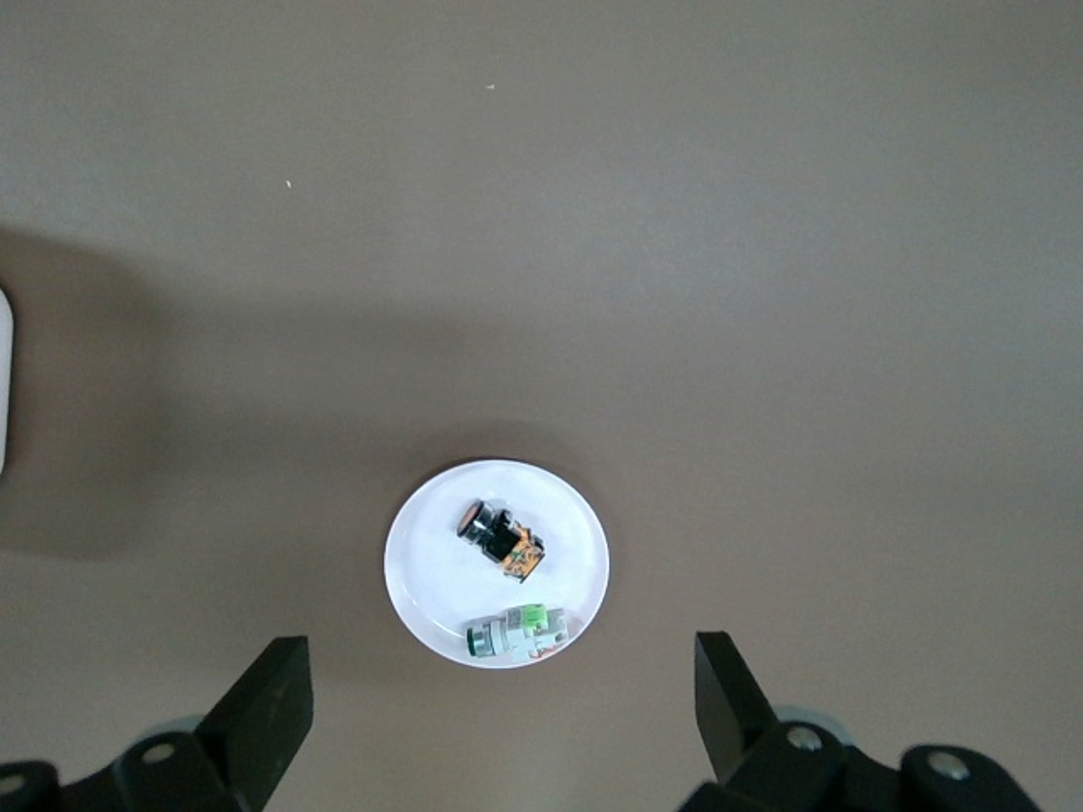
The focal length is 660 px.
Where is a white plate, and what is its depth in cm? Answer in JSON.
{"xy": [445, 584], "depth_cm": 55.6}
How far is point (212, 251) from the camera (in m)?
0.50
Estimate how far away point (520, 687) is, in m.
0.58
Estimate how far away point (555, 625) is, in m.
0.55
